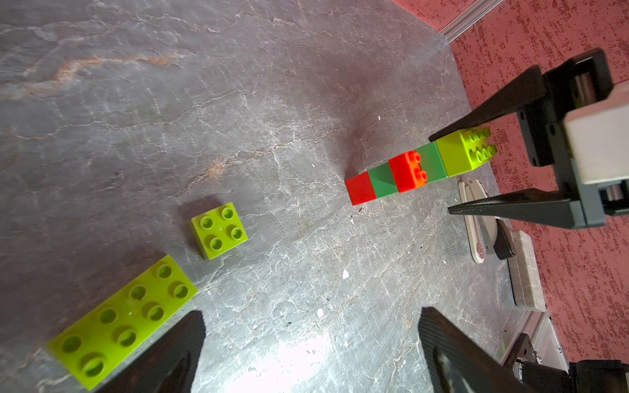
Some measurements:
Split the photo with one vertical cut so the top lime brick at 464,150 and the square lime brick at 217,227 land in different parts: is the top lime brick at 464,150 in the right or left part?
right

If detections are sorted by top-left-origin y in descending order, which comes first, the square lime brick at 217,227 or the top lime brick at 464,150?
the square lime brick

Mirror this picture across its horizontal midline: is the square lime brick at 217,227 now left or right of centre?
left

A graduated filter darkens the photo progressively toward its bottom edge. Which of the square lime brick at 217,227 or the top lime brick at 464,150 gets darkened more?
the square lime brick

